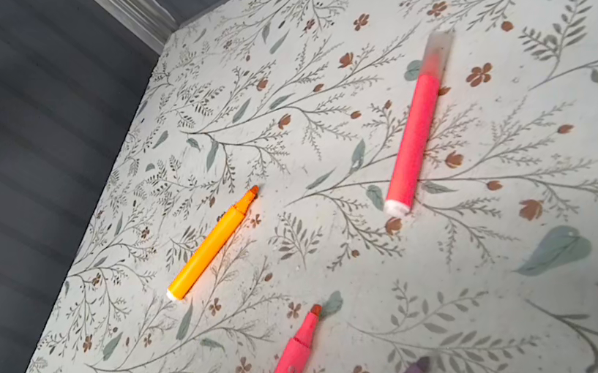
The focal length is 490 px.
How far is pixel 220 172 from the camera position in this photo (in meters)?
0.498

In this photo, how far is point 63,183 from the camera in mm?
666

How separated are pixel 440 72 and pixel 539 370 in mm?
189

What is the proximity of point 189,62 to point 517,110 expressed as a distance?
0.460 meters

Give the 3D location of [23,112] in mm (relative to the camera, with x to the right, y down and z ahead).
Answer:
(-392, -98, 629)

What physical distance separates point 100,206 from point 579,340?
553 millimetres

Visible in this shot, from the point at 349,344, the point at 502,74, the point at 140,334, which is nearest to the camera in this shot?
the point at 349,344

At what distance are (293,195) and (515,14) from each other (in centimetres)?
19.3

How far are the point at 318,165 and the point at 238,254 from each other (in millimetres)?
97

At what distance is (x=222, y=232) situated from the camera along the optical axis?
1.420 ft

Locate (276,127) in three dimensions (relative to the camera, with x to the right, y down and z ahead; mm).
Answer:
(-25, -53, 471)

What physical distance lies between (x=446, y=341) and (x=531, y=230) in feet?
0.230

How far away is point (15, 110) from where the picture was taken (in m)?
0.620

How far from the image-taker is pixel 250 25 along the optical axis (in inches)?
23.68

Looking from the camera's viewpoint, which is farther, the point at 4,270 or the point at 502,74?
the point at 4,270

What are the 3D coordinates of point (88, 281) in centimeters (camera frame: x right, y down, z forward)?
(-25.5, 10.9, 56.2)

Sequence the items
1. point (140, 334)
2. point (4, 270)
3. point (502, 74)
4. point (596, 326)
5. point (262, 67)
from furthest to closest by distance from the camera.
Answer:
point (4, 270)
point (262, 67)
point (140, 334)
point (502, 74)
point (596, 326)

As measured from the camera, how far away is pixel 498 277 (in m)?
0.291

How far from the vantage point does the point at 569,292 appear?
0.269 meters

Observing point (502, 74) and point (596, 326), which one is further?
point (502, 74)

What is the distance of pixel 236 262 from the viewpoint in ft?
1.374

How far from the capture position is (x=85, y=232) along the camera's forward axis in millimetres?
687

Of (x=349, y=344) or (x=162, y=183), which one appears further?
(x=162, y=183)
